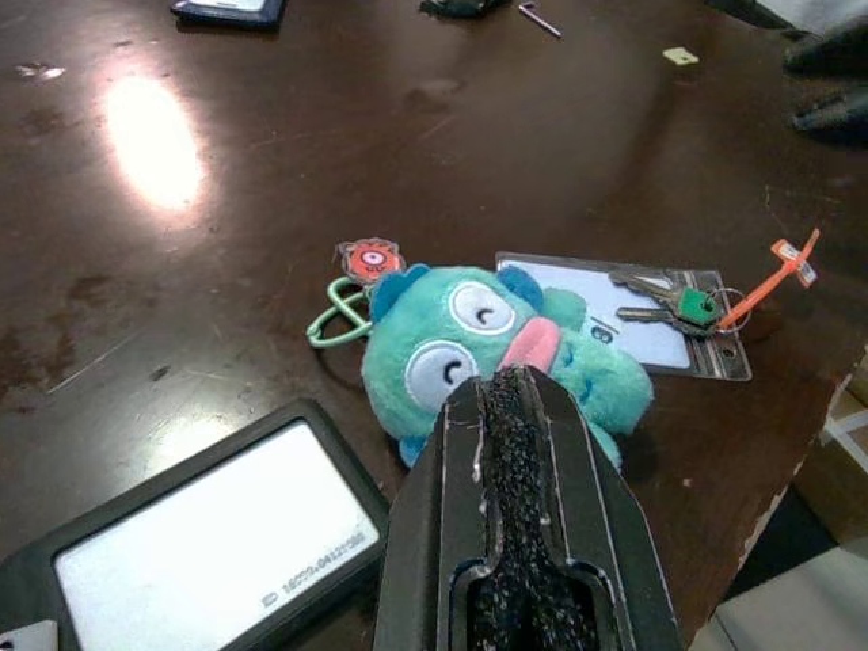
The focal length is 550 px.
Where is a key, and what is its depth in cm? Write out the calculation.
Position in the image: (695, 305)
Edges: (609, 274), (721, 317)
Span in pixels = sqrt((721 - 609)^2 + (317 - 274)^2) = 120 px
Actual span ≈ 5.1 cm
Depth = focal length * actual span / span in pixels = 550 * 5.1 / 120 = 23.4 cm
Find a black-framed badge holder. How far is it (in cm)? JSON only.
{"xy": [261, 529], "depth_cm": 16.1}
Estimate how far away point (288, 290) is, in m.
0.230
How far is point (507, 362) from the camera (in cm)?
15.9
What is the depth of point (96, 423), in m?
0.184
